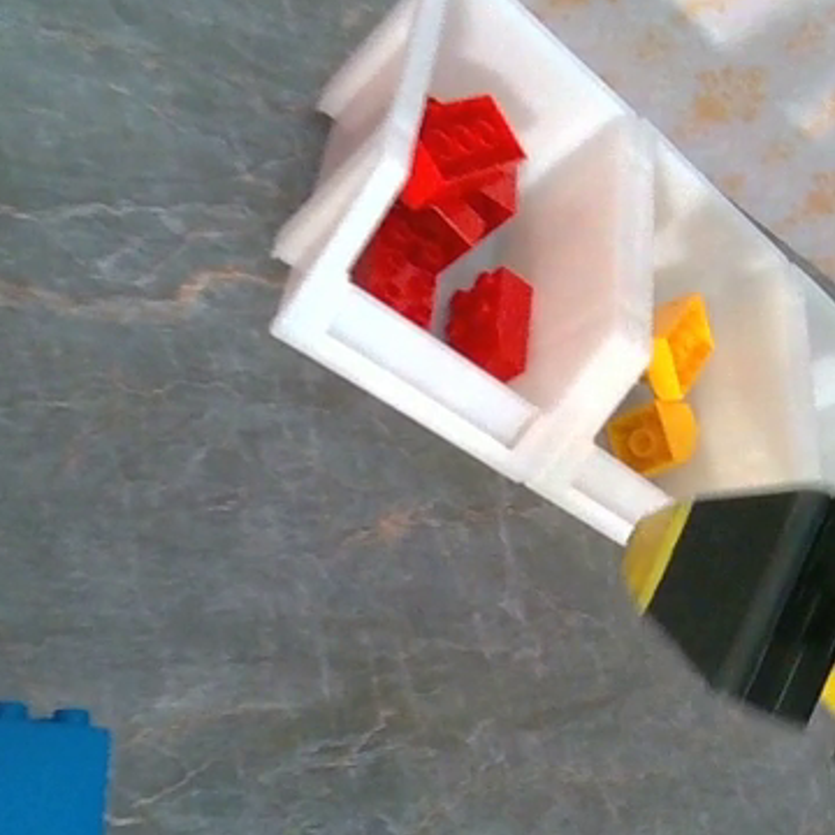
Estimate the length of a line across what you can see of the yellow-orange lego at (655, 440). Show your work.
True size: about 3.2 cm
Endpoints: (644, 407), (665, 469)
Size in the image = sqrt((665 - 644)^2 + (469 - 407)^2) = 65 px
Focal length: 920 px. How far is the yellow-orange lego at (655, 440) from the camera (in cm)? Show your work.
Depth = focal length * true size / size in the image = 920 * 3.2 / 65 = 45.3 cm
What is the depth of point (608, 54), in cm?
58.4
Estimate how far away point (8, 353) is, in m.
0.275
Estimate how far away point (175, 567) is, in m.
0.288
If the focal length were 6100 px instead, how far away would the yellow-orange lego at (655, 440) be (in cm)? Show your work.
Depth = focal length * true size / size in the image = 6100 * 3.2 / 65 = 300.3 cm
